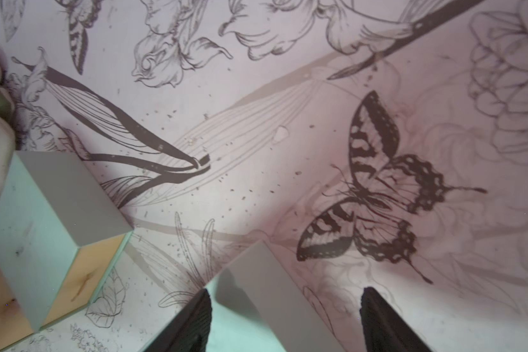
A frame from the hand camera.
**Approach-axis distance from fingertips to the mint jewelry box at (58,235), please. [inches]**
1.8

